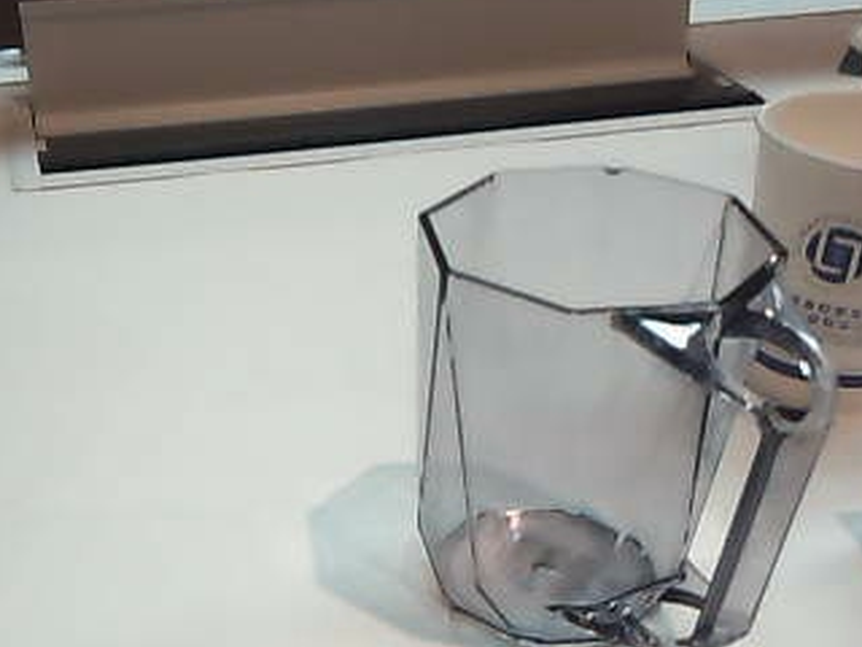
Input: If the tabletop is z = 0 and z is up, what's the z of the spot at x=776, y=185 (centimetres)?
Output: 7.2
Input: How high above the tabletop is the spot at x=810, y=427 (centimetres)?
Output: 8.9
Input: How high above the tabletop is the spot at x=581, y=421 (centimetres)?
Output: 7.4
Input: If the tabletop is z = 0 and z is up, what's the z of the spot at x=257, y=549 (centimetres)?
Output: 0.0
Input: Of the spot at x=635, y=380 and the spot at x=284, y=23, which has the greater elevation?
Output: spot at x=635, y=380
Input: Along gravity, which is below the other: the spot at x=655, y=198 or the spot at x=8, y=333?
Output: spot at x=8, y=333
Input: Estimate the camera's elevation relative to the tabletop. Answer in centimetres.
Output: 22.2
